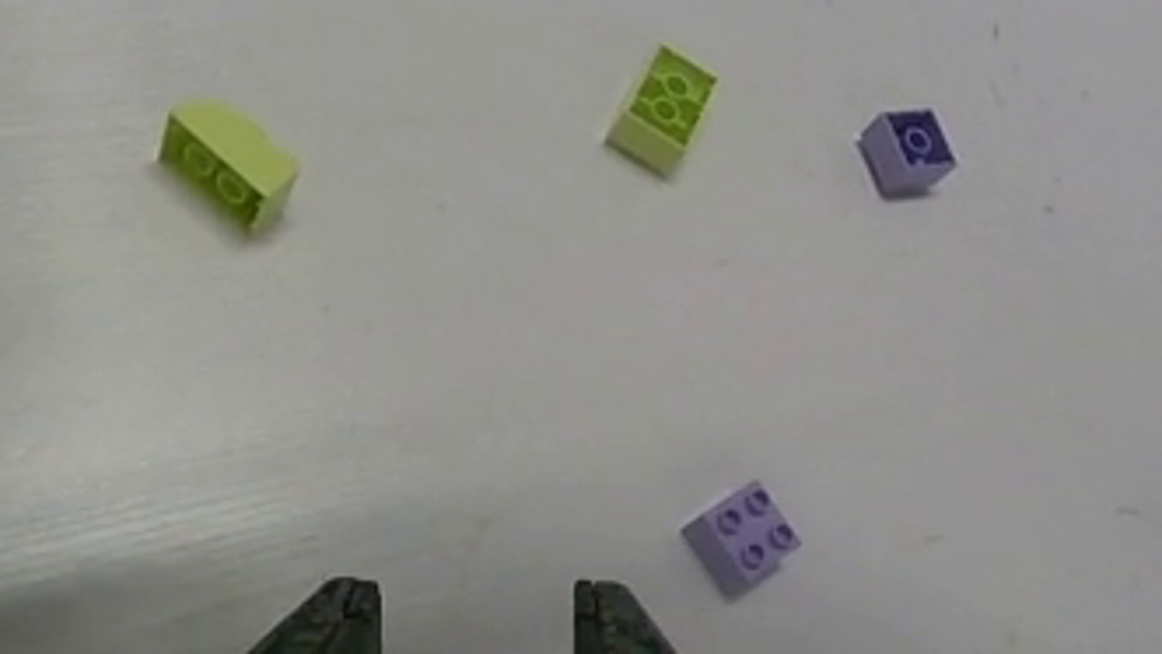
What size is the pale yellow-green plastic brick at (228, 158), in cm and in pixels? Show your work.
Physical size ≈ 5.2 cm
Edge pixels: (172, 110), (283, 207)
Size in the image = sqrt((283 - 172)^2 + (207 - 110)^2) = 147 px
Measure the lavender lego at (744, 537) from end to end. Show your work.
Physical size ≈ 3.5 cm
Edge pixels: (707, 564), (779, 514)
Size in the image = sqrt((779 - 707)^2 + (564 - 514)^2) = 88 px
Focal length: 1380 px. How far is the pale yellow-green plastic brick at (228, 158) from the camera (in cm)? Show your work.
Depth = focal length * physical size / size in the image = 1380 * 5.2 / 147 = 48.8 cm
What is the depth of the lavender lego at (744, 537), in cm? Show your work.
Depth = focal length * physical size / size in the image = 1380 * 3.5 / 88 = 54.9 cm
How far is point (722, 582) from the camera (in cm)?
53.7
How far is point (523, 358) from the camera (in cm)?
54.8
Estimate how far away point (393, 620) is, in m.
0.49
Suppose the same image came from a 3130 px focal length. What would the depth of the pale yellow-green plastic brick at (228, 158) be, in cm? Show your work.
Depth = focal length * physical size / size in the image = 3130 * 5.2 / 147 = 110.7 cm
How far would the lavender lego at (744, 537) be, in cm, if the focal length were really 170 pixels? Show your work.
Depth = focal length * physical size / size in the image = 170 * 3.5 / 88 = 6.8 cm
